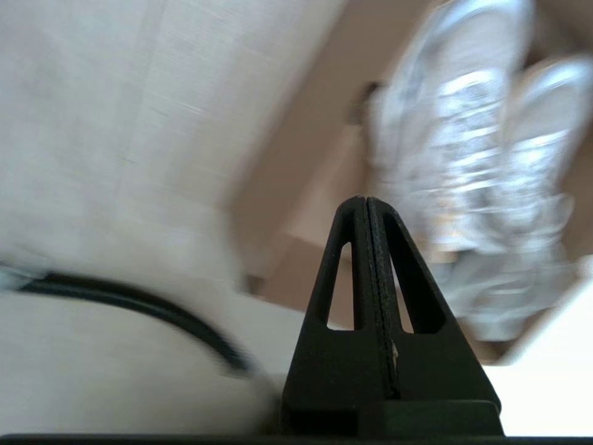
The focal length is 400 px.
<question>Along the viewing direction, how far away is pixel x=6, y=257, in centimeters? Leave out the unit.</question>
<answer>35.7</answer>
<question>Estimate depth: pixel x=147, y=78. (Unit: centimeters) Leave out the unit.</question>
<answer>32.0</answer>
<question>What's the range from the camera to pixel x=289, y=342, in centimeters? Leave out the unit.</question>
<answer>51.7</answer>
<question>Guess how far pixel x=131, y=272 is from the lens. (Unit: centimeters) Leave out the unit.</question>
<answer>39.9</answer>
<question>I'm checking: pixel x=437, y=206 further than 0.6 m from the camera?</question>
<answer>no</answer>
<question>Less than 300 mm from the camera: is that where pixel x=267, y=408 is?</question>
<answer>no</answer>
